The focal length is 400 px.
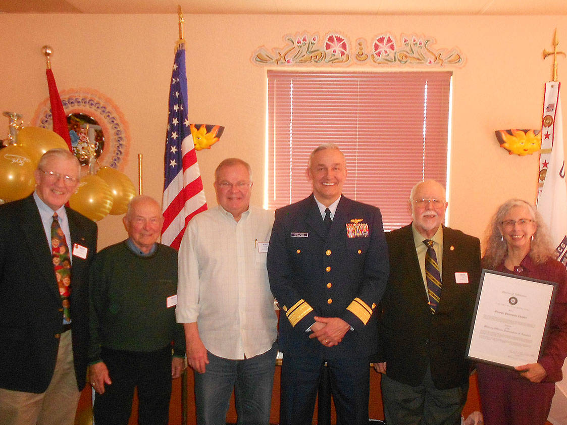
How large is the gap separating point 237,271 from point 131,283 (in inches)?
21.7

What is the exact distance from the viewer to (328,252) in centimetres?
200

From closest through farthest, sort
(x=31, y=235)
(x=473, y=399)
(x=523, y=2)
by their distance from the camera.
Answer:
(x=31, y=235) < (x=473, y=399) < (x=523, y=2)

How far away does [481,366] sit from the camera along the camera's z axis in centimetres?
201

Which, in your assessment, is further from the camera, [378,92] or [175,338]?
[378,92]

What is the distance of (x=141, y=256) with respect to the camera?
84.1 inches

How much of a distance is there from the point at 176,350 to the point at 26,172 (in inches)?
59.5

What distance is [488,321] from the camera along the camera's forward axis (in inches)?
77.4

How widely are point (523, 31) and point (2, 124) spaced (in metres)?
5.35

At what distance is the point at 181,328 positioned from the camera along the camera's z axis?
220 cm

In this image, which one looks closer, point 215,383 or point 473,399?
point 215,383

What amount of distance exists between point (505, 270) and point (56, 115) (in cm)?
379

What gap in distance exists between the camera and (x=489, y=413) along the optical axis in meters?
1.98

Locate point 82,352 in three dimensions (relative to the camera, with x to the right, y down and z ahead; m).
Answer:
(-1.04, 0.72, 2.06)

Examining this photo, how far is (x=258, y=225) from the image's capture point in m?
2.16

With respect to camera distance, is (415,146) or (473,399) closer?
(473,399)

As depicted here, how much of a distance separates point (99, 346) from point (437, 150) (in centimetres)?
351

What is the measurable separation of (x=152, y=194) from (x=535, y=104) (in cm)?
396

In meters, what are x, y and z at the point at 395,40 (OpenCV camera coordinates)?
(1.11, -1.71, 3.97)

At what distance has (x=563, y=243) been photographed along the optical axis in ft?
9.28

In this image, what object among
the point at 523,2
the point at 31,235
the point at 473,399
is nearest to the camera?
the point at 31,235

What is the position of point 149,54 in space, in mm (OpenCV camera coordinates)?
(-1362, -1606, 4071)

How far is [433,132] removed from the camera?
4.10m
